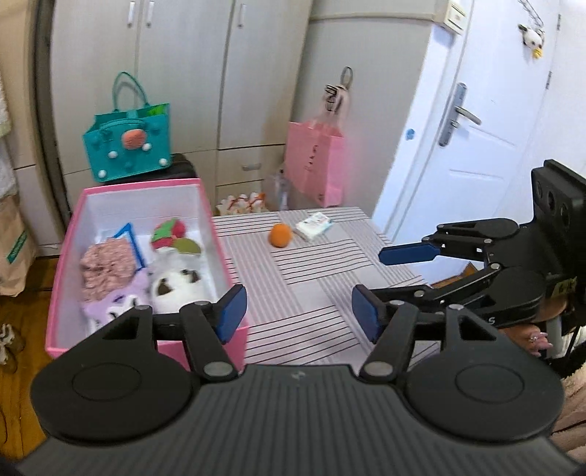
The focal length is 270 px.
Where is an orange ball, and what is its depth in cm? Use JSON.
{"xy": [279, 237], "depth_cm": 48.1}
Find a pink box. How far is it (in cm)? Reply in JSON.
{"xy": [143, 204], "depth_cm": 40.0}
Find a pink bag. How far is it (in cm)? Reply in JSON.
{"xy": [314, 154], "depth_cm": 99.6}
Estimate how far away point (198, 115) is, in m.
1.000
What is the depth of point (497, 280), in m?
0.142
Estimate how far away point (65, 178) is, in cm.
80.1
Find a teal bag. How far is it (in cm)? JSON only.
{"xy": [125, 144], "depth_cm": 70.8}
